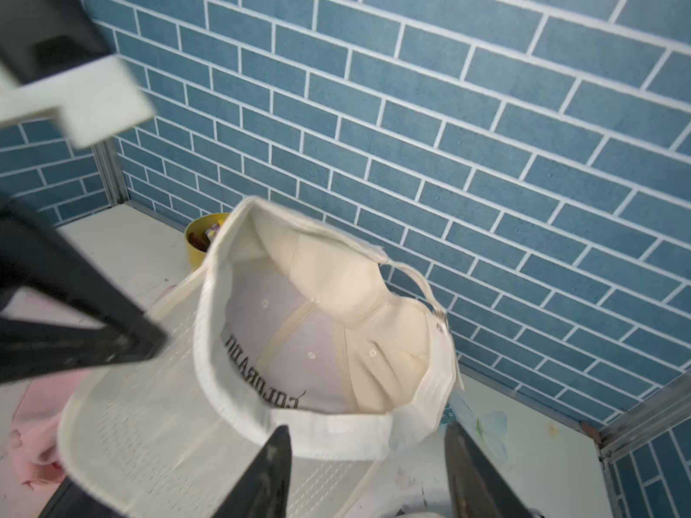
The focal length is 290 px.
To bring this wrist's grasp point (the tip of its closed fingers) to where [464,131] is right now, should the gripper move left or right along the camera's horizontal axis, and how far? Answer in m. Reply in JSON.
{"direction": "right", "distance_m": 0.165}

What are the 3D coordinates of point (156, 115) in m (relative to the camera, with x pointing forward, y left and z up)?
(0.642, 0.395, 0.281)

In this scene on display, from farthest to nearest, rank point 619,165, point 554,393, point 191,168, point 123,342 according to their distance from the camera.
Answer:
point 191,168 → point 554,393 → point 619,165 → point 123,342

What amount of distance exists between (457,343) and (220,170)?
23.67 inches

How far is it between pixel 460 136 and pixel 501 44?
10.6cm

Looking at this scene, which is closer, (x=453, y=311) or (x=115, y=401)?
(x=115, y=401)

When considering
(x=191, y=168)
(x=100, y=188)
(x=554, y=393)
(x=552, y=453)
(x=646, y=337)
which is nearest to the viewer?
(x=646, y=337)

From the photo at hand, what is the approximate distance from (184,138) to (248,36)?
0.851 feet

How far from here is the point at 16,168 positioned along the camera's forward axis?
0.62 m

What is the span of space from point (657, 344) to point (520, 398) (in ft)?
0.76

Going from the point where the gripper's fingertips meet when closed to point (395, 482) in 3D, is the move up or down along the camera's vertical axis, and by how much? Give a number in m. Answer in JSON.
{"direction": "down", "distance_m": 0.241}

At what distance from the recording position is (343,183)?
0.53 meters

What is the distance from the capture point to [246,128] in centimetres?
56.3

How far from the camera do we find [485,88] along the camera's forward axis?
381 millimetres

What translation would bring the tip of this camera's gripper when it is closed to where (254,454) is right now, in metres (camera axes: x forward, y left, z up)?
(0.118, 0.072, -0.079)

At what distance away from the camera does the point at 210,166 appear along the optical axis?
64.5 centimetres

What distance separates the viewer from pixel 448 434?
9.0 cm

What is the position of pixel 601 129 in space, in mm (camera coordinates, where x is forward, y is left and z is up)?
(347, -317, 149)

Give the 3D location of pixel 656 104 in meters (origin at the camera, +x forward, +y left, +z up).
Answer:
(0.317, -0.353, 0.165)

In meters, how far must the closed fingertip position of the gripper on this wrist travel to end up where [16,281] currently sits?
0.12

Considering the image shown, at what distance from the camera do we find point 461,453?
75mm

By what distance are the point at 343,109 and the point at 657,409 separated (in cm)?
68.4

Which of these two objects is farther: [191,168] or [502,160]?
[191,168]

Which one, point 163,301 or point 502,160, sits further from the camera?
point 502,160

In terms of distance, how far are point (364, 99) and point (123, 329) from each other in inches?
16.50

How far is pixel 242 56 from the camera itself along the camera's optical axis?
1.645 ft

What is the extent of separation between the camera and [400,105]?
1.416 ft
